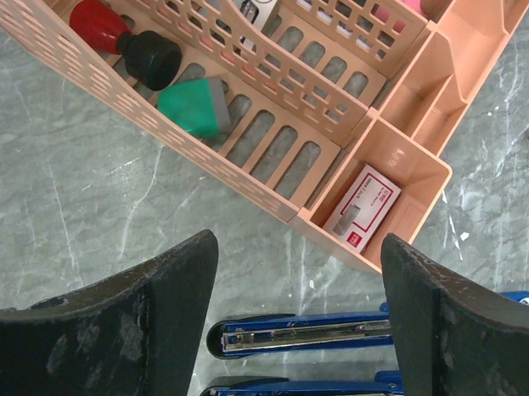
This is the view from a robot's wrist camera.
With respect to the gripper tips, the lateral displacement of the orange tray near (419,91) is 0.10 m to the right.
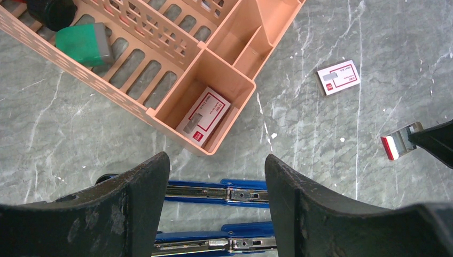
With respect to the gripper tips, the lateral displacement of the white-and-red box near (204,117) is 0.02 m to the left.
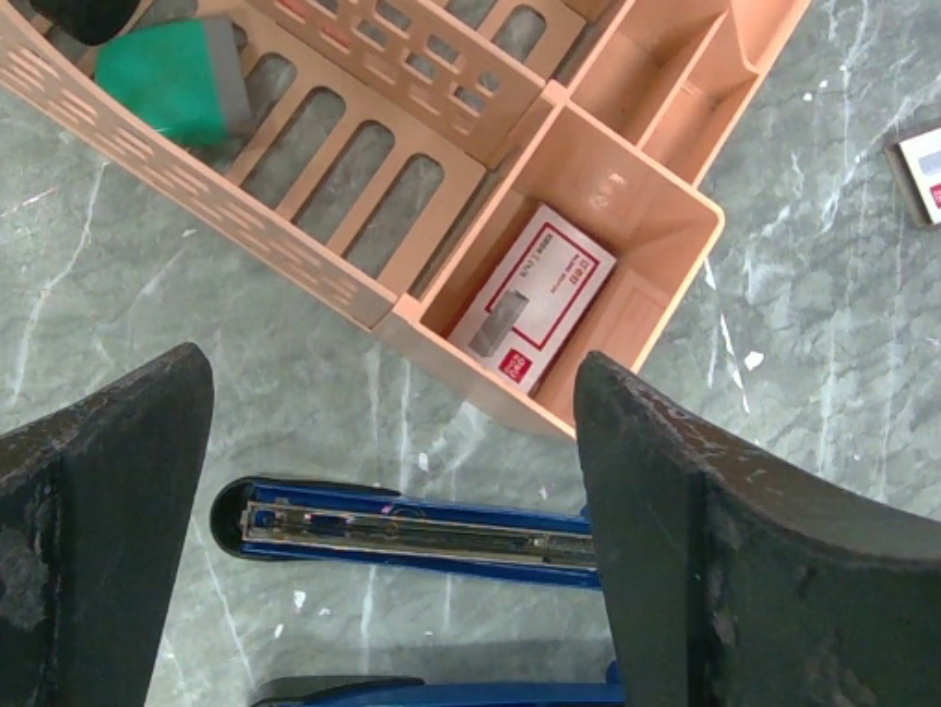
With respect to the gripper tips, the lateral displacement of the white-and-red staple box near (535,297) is 0.05 m to the right.
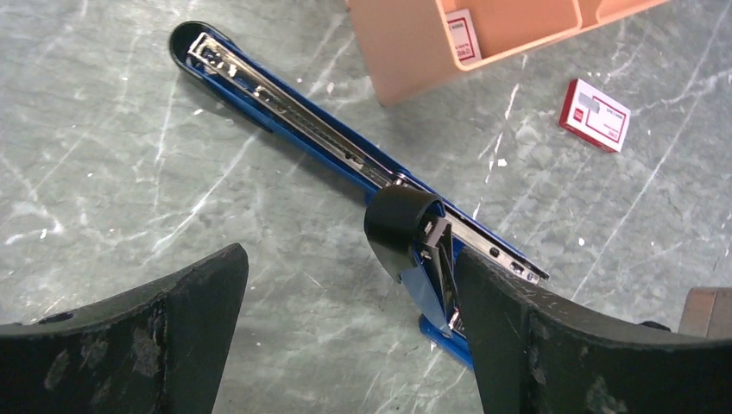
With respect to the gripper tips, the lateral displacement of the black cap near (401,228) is 0.02 m to the right.
